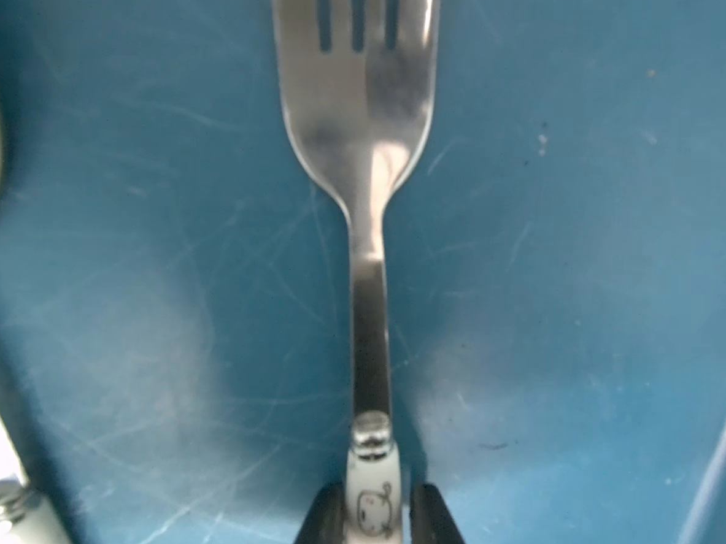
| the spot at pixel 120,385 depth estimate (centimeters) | 8.0 |
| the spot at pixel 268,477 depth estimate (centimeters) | 9.2 |
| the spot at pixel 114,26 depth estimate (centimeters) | 5.9 |
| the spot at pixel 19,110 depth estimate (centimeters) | 6.2 |
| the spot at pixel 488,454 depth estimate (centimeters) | 9.8 |
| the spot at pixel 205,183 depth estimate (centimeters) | 6.8 |
